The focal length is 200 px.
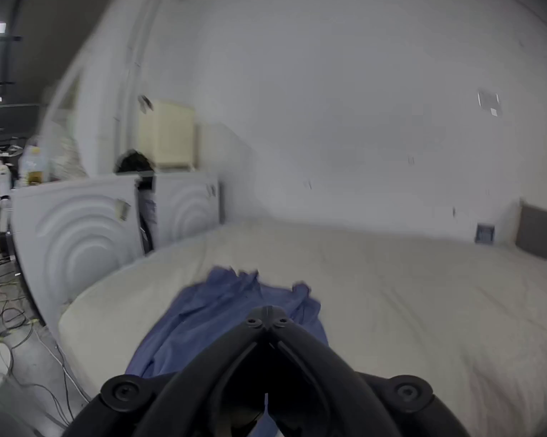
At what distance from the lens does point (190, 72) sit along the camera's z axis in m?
1.414

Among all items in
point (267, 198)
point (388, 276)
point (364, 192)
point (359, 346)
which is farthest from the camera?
point (267, 198)

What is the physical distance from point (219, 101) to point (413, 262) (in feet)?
5.342

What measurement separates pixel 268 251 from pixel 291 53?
1.332 metres

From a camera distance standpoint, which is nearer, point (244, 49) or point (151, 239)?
point (151, 239)

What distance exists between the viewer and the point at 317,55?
3.496 ft

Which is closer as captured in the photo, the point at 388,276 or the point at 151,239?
the point at 388,276

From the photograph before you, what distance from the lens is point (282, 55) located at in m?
1.140

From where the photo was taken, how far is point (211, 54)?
131.4 cm

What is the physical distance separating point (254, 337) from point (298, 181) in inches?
49.89

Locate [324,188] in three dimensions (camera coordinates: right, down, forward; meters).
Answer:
(0.322, -0.188, 1.246)

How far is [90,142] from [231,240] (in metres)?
1.449

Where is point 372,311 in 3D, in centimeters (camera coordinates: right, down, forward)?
(25.1, 23.2, 43.9)

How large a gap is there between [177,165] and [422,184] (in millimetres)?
1595

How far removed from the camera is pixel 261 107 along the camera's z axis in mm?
1282

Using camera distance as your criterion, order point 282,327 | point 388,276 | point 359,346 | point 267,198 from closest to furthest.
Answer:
point 282,327
point 359,346
point 388,276
point 267,198

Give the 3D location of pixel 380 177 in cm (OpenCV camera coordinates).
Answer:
(64.4, -24.9, 111.0)

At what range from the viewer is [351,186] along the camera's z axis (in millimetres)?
1184

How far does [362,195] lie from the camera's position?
116.9 cm

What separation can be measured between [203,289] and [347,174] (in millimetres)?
1042

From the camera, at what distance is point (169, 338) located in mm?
317

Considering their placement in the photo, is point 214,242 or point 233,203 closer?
point 214,242

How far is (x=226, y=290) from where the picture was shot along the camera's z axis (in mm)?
507
